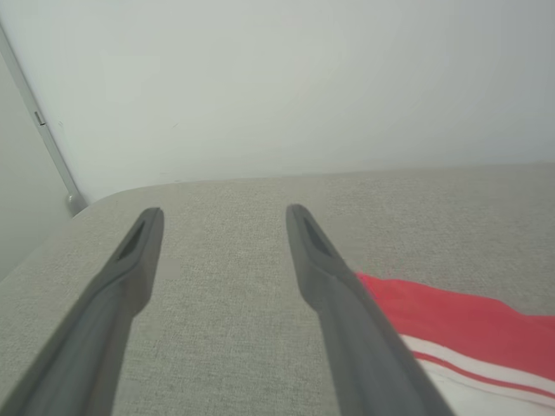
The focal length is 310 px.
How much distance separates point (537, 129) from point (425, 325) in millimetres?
570

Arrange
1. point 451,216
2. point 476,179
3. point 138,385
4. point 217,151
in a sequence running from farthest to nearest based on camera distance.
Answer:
point 217,151 > point 476,179 > point 451,216 > point 138,385

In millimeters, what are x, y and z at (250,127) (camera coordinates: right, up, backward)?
(-55, 170, -646)

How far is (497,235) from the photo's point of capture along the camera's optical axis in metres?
0.303

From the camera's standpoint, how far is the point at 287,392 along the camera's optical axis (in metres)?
0.204

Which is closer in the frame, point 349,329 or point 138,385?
point 349,329

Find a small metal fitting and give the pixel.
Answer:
(74, 201)

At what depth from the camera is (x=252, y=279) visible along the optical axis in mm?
284

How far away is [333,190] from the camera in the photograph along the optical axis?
0.414 meters

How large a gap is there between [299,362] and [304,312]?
0.041 metres

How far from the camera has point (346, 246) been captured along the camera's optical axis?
31.1 centimetres

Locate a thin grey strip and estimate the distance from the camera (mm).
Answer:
(26, 94), 634 mm

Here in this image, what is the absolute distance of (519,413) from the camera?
0.559ft

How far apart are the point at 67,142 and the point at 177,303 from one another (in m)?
0.680

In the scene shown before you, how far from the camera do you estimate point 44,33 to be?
1.888 ft

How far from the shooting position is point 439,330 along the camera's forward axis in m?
0.213

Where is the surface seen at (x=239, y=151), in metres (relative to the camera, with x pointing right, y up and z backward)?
(-0.084, 0.126, -0.682)

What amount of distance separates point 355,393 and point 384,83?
1.971 ft

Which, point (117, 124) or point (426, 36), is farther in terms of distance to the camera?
point (117, 124)
